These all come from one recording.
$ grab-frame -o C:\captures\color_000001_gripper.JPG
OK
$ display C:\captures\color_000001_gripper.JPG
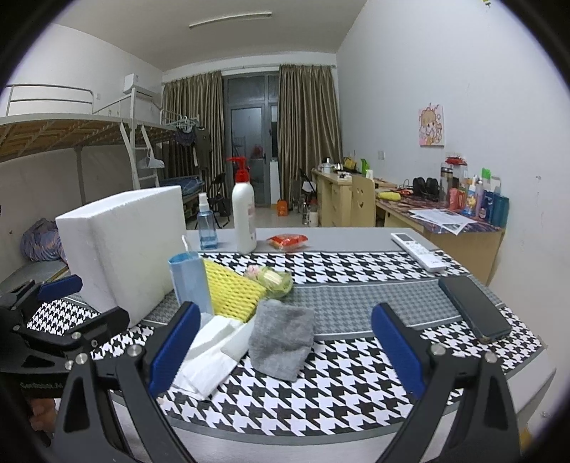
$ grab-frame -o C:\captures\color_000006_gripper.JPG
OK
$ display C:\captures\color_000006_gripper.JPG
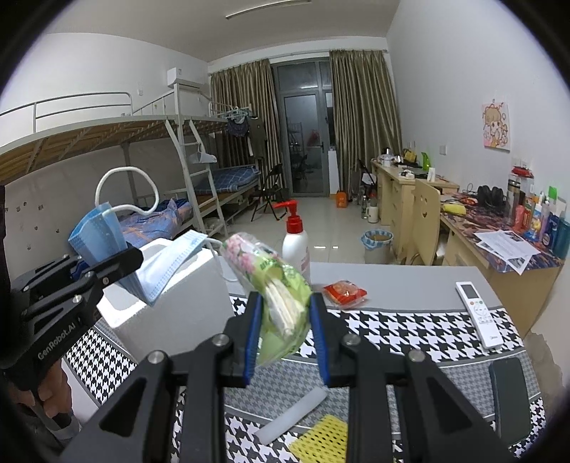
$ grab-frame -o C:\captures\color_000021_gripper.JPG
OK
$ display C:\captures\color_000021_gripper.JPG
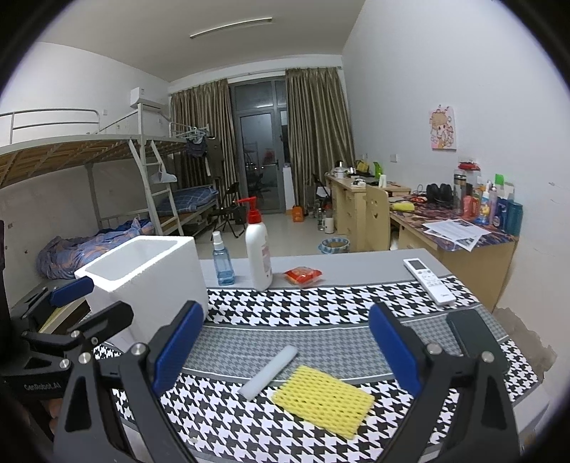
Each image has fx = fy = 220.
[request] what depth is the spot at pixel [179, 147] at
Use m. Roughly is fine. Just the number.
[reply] 2.75
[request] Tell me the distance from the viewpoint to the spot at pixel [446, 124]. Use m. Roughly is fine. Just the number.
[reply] 0.96
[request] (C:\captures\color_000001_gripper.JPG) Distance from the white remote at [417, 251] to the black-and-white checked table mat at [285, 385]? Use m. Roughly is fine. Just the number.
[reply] 0.37
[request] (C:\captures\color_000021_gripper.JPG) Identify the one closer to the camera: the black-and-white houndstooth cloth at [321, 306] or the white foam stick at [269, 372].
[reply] white foam stick
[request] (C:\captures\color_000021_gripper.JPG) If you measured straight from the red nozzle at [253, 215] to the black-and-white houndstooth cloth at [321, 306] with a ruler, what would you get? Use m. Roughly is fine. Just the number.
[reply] 0.22
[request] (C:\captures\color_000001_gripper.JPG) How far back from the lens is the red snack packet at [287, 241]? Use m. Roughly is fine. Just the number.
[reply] 0.45
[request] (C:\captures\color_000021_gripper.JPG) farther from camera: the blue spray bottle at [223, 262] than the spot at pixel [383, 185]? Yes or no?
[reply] No
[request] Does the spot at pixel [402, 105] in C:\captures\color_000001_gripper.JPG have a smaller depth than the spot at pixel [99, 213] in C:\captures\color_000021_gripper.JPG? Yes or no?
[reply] Yes
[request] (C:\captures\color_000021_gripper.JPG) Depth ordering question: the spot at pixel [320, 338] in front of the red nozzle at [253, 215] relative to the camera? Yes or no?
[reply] Yes
